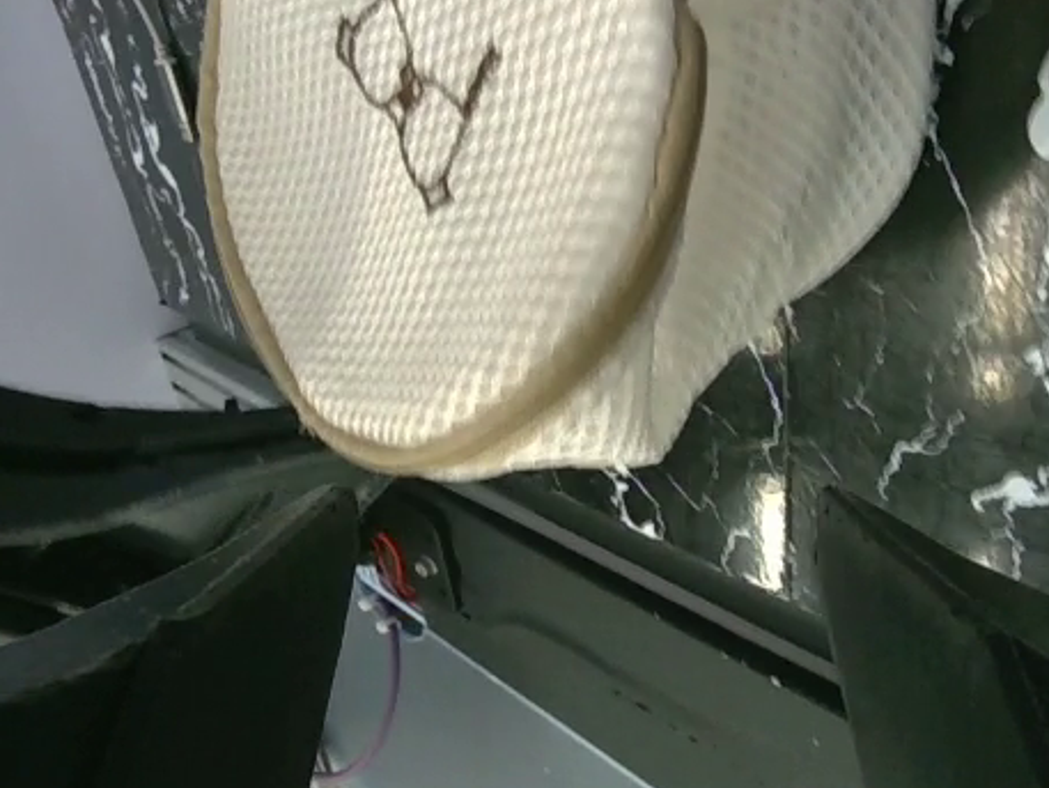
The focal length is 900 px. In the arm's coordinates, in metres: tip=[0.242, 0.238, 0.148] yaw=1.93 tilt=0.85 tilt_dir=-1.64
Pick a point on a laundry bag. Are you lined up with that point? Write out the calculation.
Laundry bag: at (558, 99)
Spot straight below the gripper: (968, 269)
Gap right in the picture ≈ -0.036 m
Gap up in the picture ≈ 0.054 m
Picture right, in the arm's axes = (cos(yaw), sin(yaw)) = (cos(1.93), sin(1.93)) = (-0.352, 0.936)
Picture up, in the arm's axes = (-sin(yaw), cos(yaw)) = (-0.936, -0.352)
Move = gap right × picture right + gap up × picture up = -0.036 × (-0.352, 0.936) + 0.054 × (-0.936, -0.352) = (-0.038, -0.053) m
Target = tip + move = (0.242, 0.238) + (-0.038, -0.053) = (0.204, 0.185) m
Distance to move = √((-0.038)² + (-0.053)²) = 0.065 m
Lined up (within 0.02 m)? 0.065 ≥ 0.02, so no
